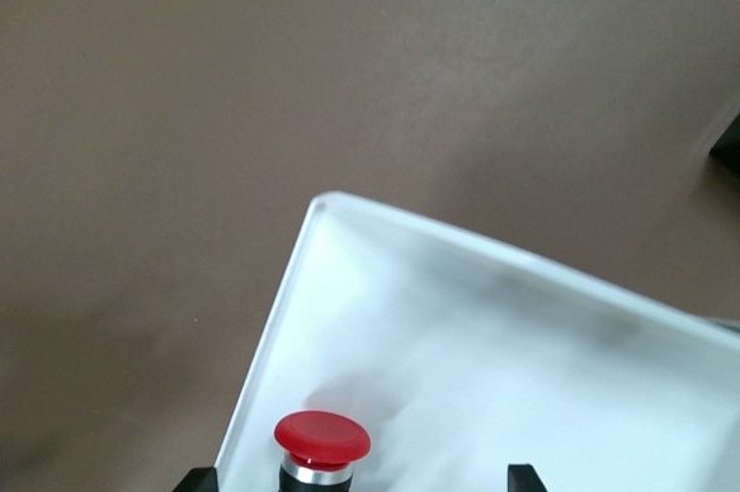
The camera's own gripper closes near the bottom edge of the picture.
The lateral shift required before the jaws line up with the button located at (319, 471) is 18 millimeters left.
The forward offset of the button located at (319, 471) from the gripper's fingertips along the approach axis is 21 millimeters.
